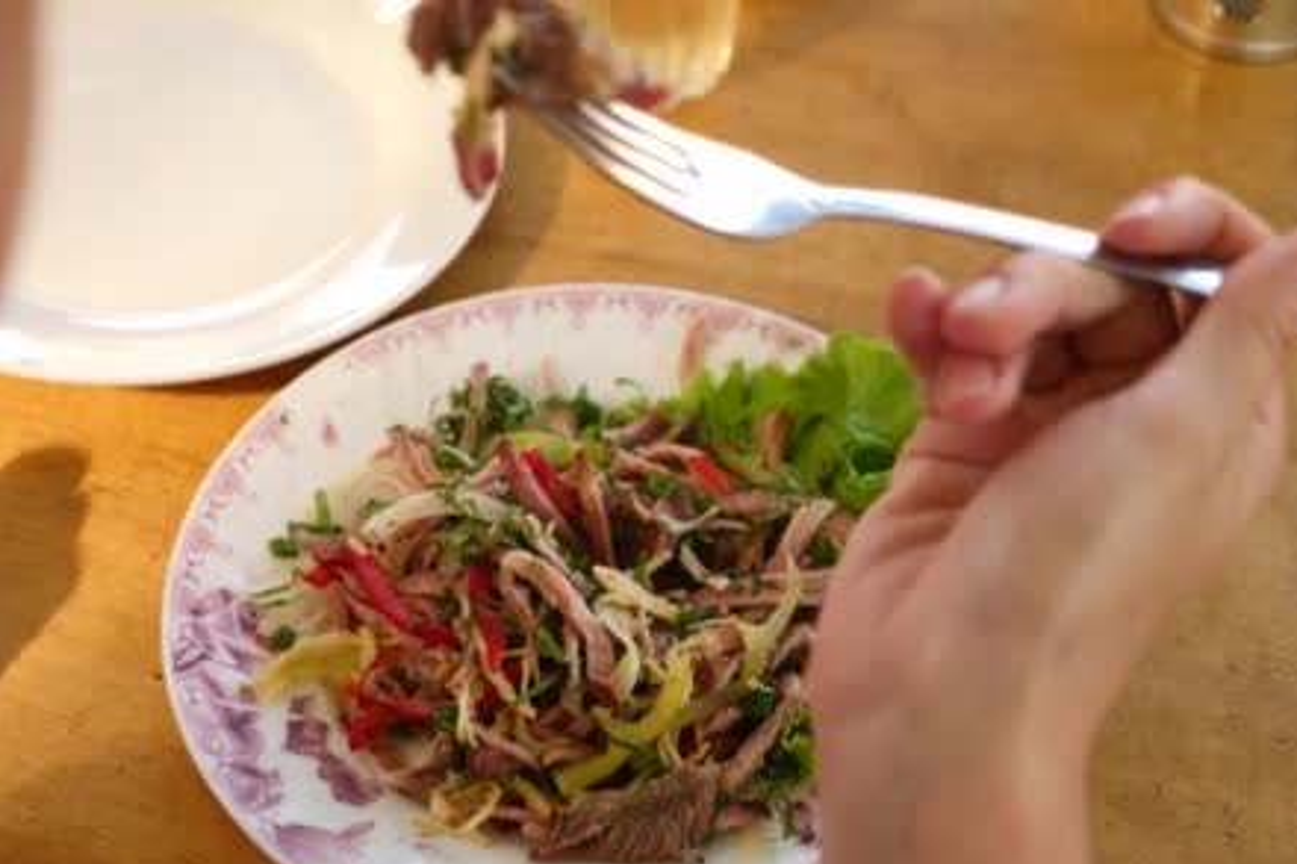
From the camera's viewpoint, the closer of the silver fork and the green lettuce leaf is the silver fork.
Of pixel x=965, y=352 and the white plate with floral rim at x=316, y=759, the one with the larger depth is the white plate with floral rim at x=316, y=759.
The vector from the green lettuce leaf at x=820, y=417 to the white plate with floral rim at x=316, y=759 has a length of 162 millimetres.
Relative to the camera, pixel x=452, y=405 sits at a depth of 725 millimetres.
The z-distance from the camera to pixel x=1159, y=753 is 657 millimetres.
